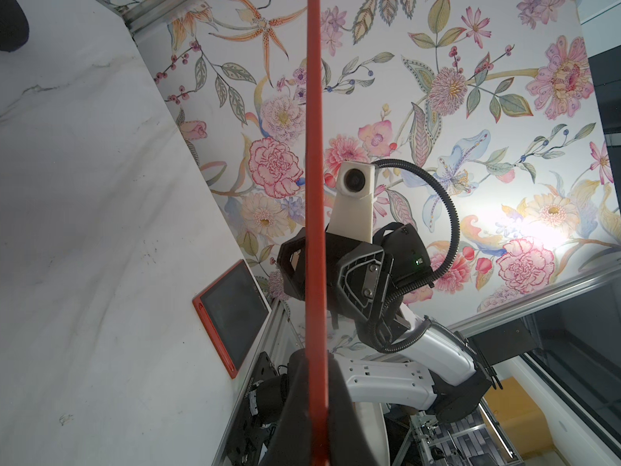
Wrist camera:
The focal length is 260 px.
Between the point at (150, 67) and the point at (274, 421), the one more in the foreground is the point at (274, 421).
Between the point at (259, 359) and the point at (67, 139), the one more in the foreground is the point at (67, 139).
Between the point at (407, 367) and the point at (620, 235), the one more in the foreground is the point at (407, 367).
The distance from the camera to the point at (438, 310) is 75 centimeters.
